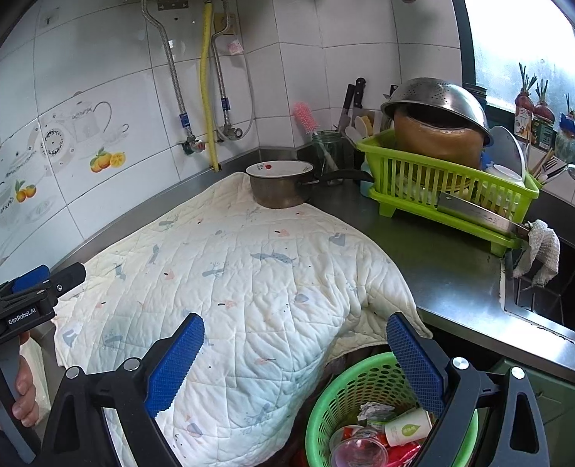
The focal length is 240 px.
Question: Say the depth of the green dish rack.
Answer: The green dish rack sits about 39.7 cm away.

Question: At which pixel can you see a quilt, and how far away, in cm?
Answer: (232, 291), 41.0 cm

